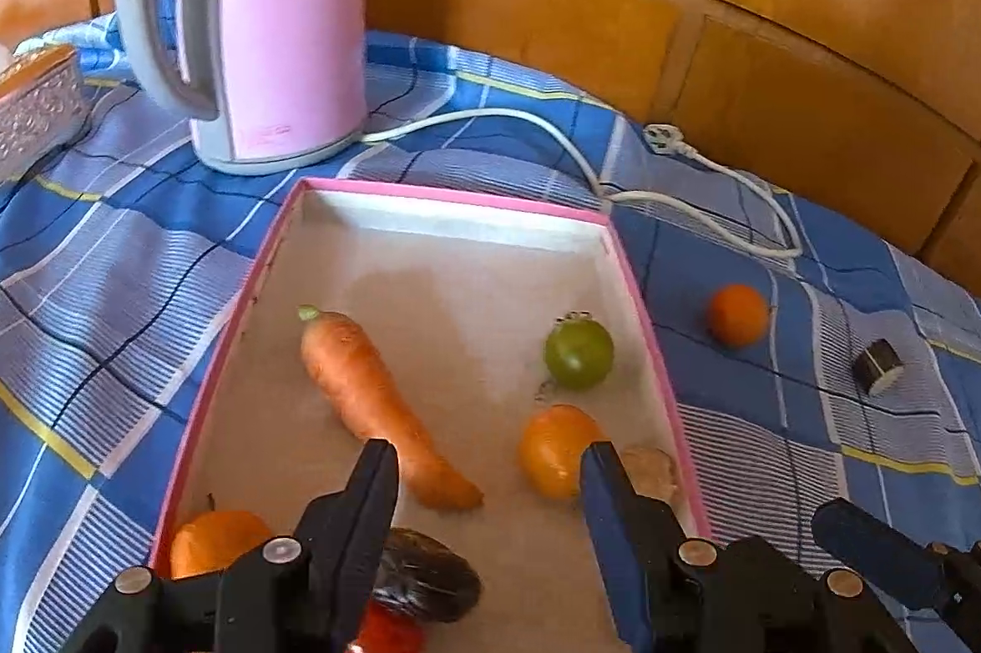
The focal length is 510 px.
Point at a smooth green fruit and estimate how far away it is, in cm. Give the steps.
Location: (579, 352)
Opposite edges: (578, 312), (578, 391)
Span in pixels = 391 - 312 = 79 px
True span ~ 3.6 cm
Depth = focal length * true span / span in pixels = 510 * 3.6 / 79 = 23.2 cm
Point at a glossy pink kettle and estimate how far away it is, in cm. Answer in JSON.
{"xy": [266, 4], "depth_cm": 24.8}
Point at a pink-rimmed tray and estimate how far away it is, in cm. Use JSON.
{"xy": [225, 338], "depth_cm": 18.9}
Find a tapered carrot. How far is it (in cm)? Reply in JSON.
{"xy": [379, 404], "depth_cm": 18.5}
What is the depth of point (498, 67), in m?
0.445
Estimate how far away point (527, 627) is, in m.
0.158
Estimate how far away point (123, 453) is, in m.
0.171
